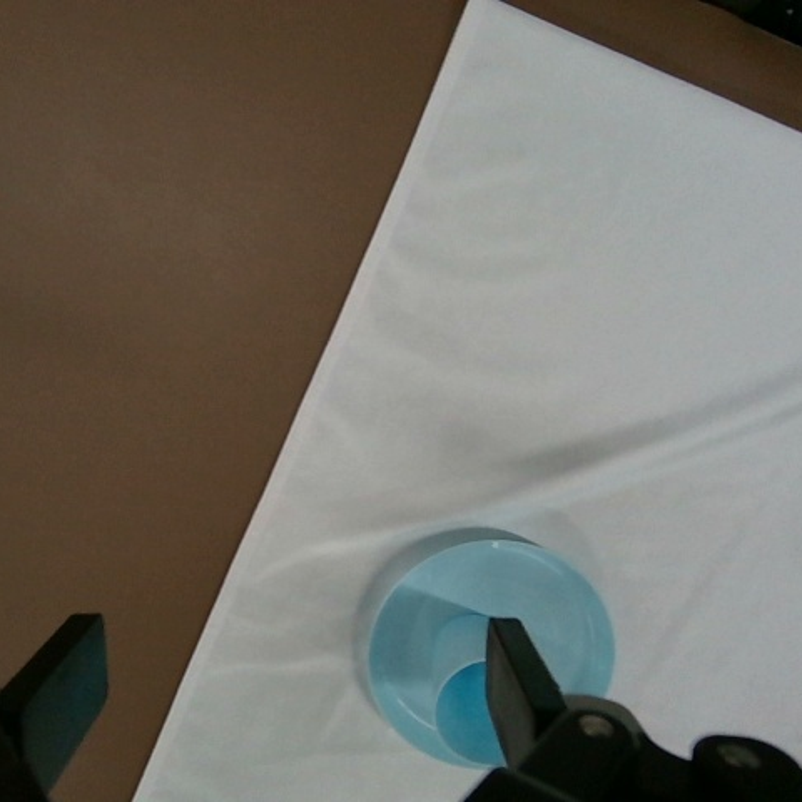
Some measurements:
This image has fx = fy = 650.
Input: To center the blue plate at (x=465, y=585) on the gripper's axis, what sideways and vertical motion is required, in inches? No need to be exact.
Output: You'd move 4 in to the right and 4 in down.
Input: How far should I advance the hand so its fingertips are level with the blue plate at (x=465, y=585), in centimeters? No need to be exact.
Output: Something like 31 cm.
